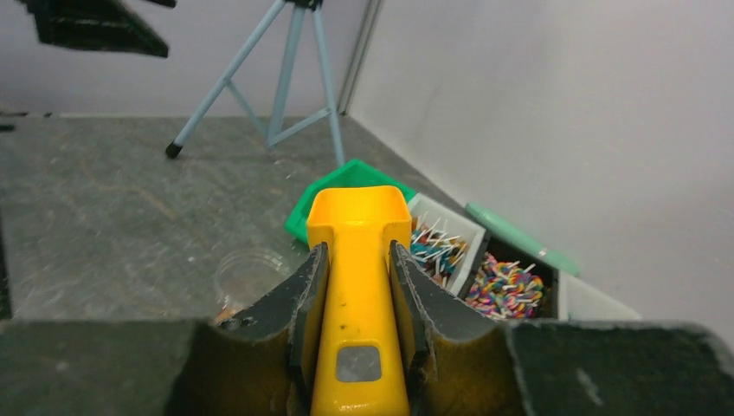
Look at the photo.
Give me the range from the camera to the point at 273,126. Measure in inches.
25.9in
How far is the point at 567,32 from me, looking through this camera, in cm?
62.9cm
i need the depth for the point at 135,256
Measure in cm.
42.6cm
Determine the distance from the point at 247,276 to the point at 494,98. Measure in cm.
57.5cm
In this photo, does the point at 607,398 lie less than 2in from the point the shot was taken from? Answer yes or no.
yes
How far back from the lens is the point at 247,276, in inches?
17.8in
